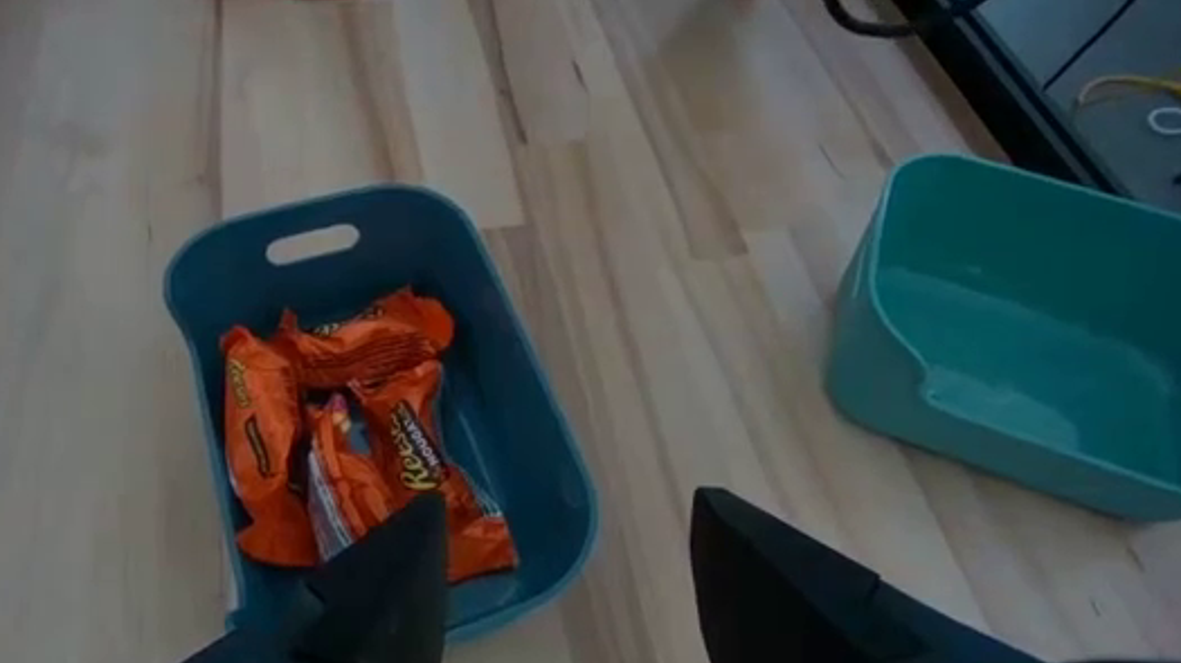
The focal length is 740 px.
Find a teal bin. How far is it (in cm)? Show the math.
Pixel: (1013, 356)
Endpoints: (998, 472), (1079, 187)
Apparent size = sqrt((1079 - 998)**2 + (472 - 187)**2) = 296 px
Real size ~ 11.3 cm
Depth = focal length * real size / apparent size = 740 * 11.3 / 296 = 28.2 cm
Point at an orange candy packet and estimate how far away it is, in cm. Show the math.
Pixel: (399, 401)
Endpoints: (391, 377), (474, 574)
Apparent size = sqrt((474 - 391)**2 + (574 - 377)**2) = 214 px
Real size ~ 7.4 cm
Depth = focal length * real size / apparent size = 740 * 7.4 / 214 = 25.6 cm
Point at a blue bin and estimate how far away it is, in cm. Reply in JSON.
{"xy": [419, 248], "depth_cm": 27.3}
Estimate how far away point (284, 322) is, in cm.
27.3
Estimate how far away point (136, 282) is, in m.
0.31
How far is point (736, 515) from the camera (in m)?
0.09
